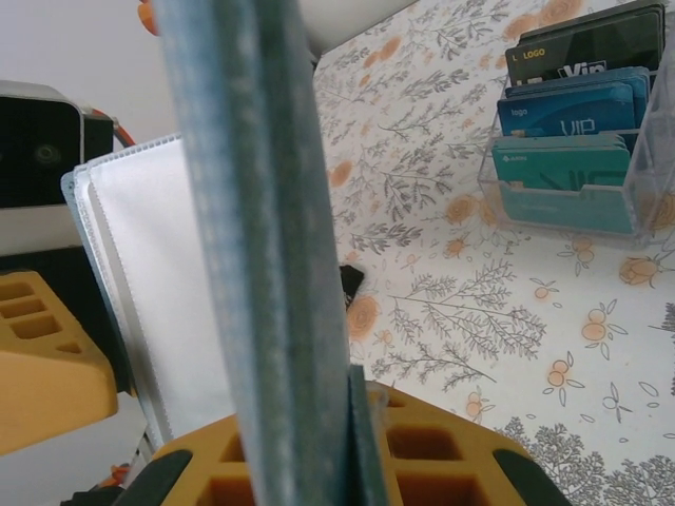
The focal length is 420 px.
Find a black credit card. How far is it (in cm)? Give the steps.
Pixel: (619, 41)
Edge pixels: (583, 24), (588, 73)
Apparent size = sqrt((588 - 583)^2 + (73 - 24)^2) = 49 px
Actual size ≈ 2.9 cm
Distance from the camera = focal length * actual size / apparent size = 420 * 2.9 / 49 = 24.9 cm
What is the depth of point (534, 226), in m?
0.306
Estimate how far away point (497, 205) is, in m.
0.343
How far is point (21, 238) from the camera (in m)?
0.160
